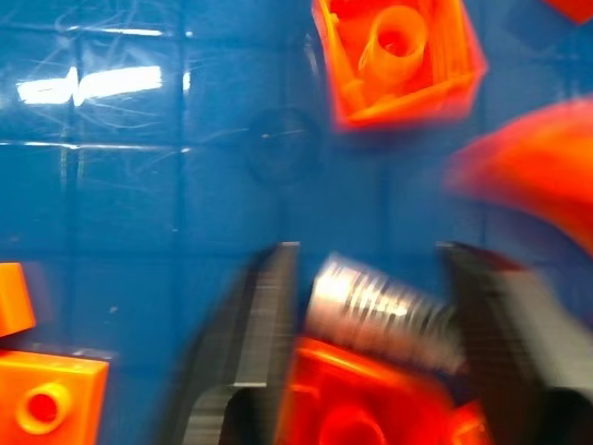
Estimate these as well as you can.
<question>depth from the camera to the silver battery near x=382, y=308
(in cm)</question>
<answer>10.7 cm.</answer>
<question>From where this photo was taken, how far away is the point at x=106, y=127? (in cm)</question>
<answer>11.9 cm.</answer>
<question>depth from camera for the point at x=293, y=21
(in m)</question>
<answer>0.124 m.</answer>
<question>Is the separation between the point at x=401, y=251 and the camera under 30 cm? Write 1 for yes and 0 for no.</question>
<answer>1</answer>
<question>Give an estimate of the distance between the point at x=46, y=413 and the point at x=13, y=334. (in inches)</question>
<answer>1.0 in.</answer>
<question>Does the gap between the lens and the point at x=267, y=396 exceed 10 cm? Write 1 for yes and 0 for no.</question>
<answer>0</answer>
